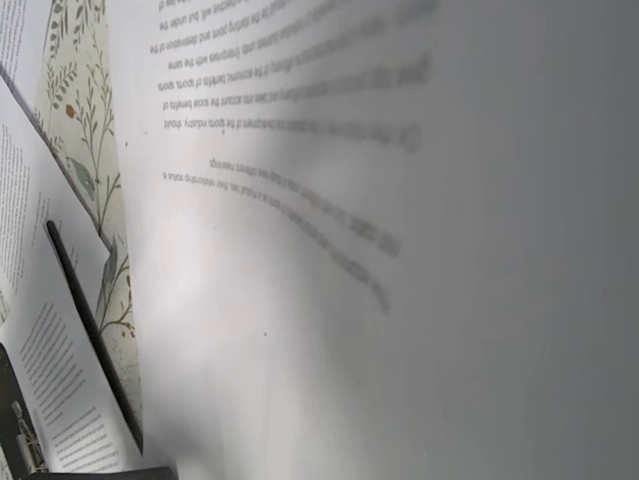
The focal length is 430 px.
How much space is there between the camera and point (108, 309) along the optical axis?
22.4cm

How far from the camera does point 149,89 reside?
16.6 centimetres

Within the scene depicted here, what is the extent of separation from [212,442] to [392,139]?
0.482ft

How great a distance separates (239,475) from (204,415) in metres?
0.03

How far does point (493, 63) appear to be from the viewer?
10.3 centimetres

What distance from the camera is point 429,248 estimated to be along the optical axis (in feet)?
0.38

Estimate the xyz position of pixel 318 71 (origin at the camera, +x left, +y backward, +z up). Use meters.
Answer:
(0.002, -0.125, 0.042)

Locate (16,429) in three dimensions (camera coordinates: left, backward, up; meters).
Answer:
(0.361, -0.423, -0.214)

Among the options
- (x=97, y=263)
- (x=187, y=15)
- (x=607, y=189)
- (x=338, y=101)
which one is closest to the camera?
(x=607, y=189)

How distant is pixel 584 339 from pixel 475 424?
32 mm

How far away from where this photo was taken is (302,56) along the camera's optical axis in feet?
0.41

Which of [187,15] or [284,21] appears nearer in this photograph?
[284,21]

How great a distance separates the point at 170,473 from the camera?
8.29 inches

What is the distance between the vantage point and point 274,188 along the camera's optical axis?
5.50 inches

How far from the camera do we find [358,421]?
13.7 cm

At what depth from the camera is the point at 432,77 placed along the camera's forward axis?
0.359 ft

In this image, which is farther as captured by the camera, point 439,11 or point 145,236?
point 145,236

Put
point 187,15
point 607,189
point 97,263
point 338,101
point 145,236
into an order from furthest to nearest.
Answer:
1. point 97,263
2. point 145,236
3. point 187,15
4. point 338,101
5. point 607,189

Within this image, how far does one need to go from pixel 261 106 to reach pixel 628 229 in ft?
0.30

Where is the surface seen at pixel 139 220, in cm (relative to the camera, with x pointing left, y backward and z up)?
(8.5, -18.8, 0.9)

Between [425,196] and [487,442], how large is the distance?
5.9cm

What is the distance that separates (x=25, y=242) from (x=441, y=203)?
0.31 meters
